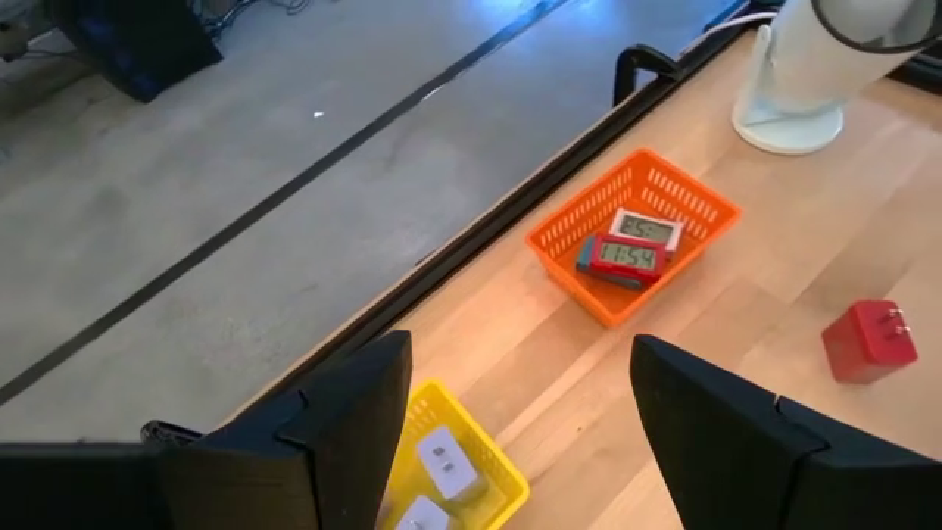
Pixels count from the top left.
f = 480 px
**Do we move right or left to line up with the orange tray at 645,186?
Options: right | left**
right

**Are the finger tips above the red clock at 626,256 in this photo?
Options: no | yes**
no

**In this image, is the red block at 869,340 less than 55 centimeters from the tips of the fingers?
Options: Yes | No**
Yes

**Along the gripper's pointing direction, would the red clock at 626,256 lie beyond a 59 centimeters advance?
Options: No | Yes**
No

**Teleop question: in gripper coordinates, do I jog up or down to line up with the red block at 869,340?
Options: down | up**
down

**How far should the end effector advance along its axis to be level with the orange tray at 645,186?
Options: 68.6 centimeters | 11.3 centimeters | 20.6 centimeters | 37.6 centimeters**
37.6 centimeters

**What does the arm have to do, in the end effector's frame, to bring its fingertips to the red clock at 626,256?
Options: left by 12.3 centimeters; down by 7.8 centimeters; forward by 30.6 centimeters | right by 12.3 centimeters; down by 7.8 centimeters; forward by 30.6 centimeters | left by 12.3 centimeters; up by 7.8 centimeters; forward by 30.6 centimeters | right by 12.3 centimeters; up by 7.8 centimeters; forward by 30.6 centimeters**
right by 12.3 centimeters; down by 7.8 centimeters; forward by 30.6 centimeters

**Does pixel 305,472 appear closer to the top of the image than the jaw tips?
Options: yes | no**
no

